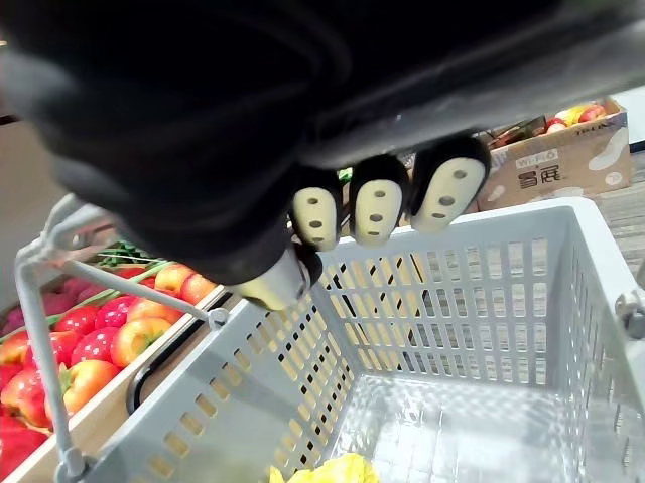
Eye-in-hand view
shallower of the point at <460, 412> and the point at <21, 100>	The point at <21, 100>
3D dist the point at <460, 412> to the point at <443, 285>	13.8 cm
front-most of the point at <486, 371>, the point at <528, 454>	The point at <528, 454>
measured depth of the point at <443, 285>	27.2 cm
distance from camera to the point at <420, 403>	32.6 cm
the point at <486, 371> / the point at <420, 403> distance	7.5 cm
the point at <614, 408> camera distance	11.7 cm
